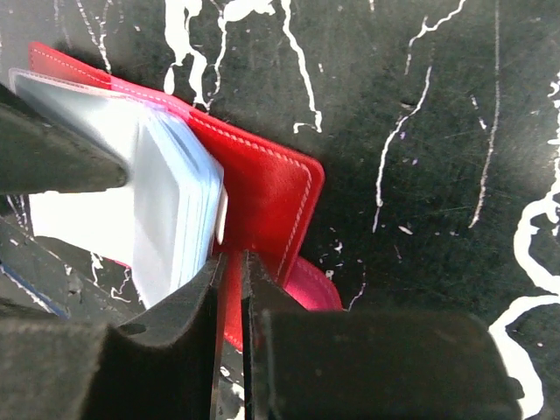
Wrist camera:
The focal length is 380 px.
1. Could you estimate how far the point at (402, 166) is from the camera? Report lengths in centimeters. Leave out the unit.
12.0
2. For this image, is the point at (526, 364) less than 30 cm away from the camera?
Yep.
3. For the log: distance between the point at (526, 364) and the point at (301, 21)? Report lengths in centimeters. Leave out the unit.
12.9
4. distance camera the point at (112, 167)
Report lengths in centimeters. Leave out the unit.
16.4
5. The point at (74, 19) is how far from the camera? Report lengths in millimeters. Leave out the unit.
164
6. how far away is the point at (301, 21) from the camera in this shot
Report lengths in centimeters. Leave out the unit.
11.7
